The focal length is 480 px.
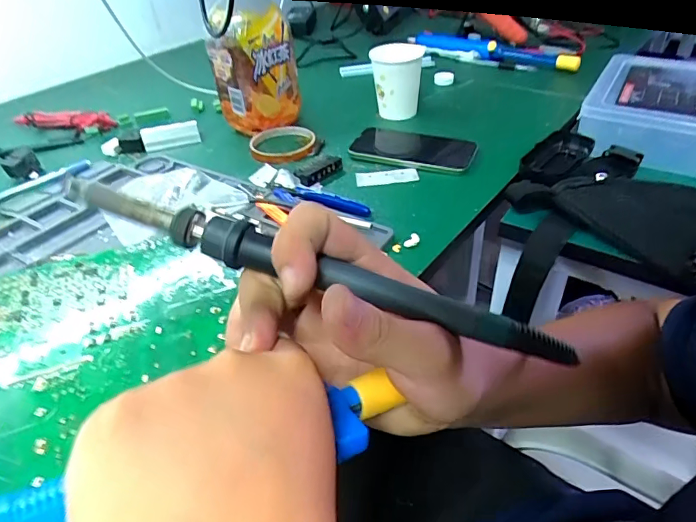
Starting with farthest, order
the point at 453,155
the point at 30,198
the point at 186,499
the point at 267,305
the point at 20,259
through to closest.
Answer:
the point at 453,155 → the point at 30,198 → the point at 20,259 → the point at 267,305 → the point at 186,499

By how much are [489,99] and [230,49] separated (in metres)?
0.403

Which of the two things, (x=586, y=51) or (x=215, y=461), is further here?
(x=586, y=51)

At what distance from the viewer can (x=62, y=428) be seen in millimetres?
277

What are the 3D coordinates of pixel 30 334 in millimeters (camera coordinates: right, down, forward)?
(-209, 48, 330)

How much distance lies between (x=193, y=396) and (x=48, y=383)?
20.3 cm

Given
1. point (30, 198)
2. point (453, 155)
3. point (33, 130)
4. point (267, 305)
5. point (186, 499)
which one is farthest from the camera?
point (33, 130)

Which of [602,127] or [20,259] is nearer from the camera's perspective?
[20,259]

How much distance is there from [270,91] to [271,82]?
0.042ft

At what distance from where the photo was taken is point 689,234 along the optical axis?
420 mm

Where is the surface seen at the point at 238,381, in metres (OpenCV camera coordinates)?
(-0.034, 0.038, 0.154)

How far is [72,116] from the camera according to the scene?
2.362ft

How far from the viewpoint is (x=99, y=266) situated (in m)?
0.381

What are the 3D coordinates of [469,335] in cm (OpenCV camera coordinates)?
(5.1, 3.1, 19.7)

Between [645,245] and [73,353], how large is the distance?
451 millimetres

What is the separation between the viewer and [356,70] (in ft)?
2.681

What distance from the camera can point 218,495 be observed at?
0.452 ft

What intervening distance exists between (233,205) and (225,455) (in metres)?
0.345

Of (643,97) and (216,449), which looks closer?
(216,449)

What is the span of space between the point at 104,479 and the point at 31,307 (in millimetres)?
260

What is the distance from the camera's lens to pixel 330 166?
56.0 centimetres

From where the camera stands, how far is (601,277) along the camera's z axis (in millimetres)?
443

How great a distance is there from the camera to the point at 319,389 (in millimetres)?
168
